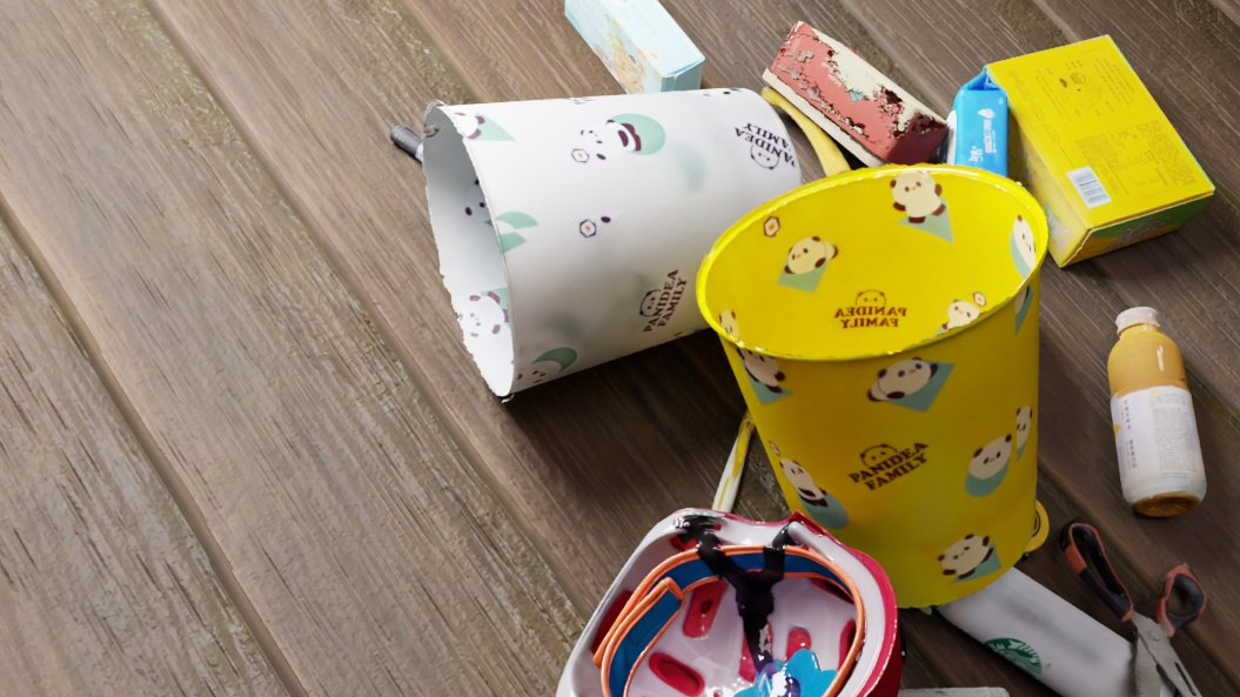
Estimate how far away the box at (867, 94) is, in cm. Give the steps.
Opposite edges: (781, 45), (933, 157)
Physical span ≈ 17.7 cm
Span in pixels = √((933 − 781)² + (157 − 45)²) = 189 px
Focal length ≈ 1080 px
Distance from the camera = focal length × physical span ÷ span in pixels = 1080 × 17.7 ÷ 189 = 101.1 cm
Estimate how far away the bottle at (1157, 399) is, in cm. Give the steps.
Opposite edges: (1136, 306), (1169, 517)
Physical span ≈ 18.9 cm
Span in pixels = √((1169 − 1136)² + (517 − 306)²) = 214 px
Distance from the camera = focal length × physical span ÷ span in pixels = 1080 × 18.9 ÷ 214 = 95.4 cm
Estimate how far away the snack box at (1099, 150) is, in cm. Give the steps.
Opposite edges: (1045, 49), (1145, 240)
Physical span ≈ 21.3 cm
Span in pixels = √((1145 − 1045)² + (240 − 49)²) = 216 px
Distance from the camera = focal length × physical span ÷ span in pixels = 1080 × 21.3 ÷ 216 = 106.5 cm
